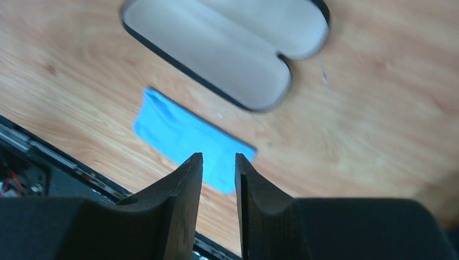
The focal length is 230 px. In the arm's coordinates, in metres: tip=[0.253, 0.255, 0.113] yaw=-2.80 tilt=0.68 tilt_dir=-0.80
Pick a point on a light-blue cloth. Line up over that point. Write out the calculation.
Light-blue cloth: pixel (174, 131)
Going straight down, the gripper lands at: (251, 125)
Gap right in the image ≈ -0.089 m
Gap up in the image ≈ -0.014 m
Image right, in the arm's axes = (cos(yaw), sin(yaw)) = (cos(-2.80), sin(-2.80)) = (-0.942, -0.335)
Image up, in the arm's axes = (-sin(yaw), cos(yaw)) = (0.335, -0.942)
Move = gap right * image right + gap up * image up = -0.089 * (-0.942, -0.335) + (-0.014) * (0.335, -0.942) = (0.079, 0.043) m
Target = tip + move = (0.253, 0.255) + (0.079, 0.043) = (0.332, 0.298) m
Distance to move = sqrt(0.079^2 + 0.043^2) = 0.090 m
Lined up to begin with (within 0.02 m)? 0.090 >= 0.02, so no
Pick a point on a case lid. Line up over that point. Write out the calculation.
Case lid: pixel (223, 39)
Going straight down, the gripper lands at: (251, 125)
Gap right in the image ≈ -0.029 m
Gap up in the image ≈ 0.083 m
Image right, in the arm's axes = (cos(yaw), sin(yaw)) = (cos(-2.80), sin(-2.80)) = (-0.942, -0.335)
Image up, in the arm's axes = (-sin(yaw), cos(yaw)) = (0.335, -0.942)
Move = gap right * image right + gap up * image up = -0.029 * (-0.942, -0.335) + 0.083 * (0.335, -0.942) = (0.055, -0.068) m
Target = tip + move = (0.253, 0.255) + (0.055, -0.068) = (0.308, 0.187) m
Distance to move = sqrt(0.055^2 + (-0.068)^2) = 0.087 m
Lined up to begin with (within 0.02 m)? 0.087 >= 0.02, so no
